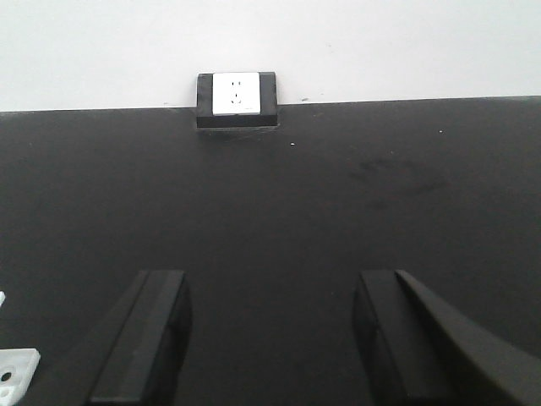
(1) pixel (193, 267) vs pixel (377, 131), which is further away
Solution: pixel (377, 131)
(2) the depth at pixel (339, 144) (millimeters)? Leave out the unit.
Solution: 700
(3) Could you estimate how far pixel (199, 102) is from the camera (millimeters)? Leave out the unit.
Solution: 754
(4) Could you estimate how far pixel (494, 21) is from the camera (millimeters)? Leave out the unit.
Solution: 739
(5) How far is pixel (198, 377) from where the picture was taken (millimeters)? Leave out the unit.
Solution: 385
(6) Give the depth of pixel (525, 147) relative to the camera. In millimeters, please. Leave out the unit.
Solution: 678
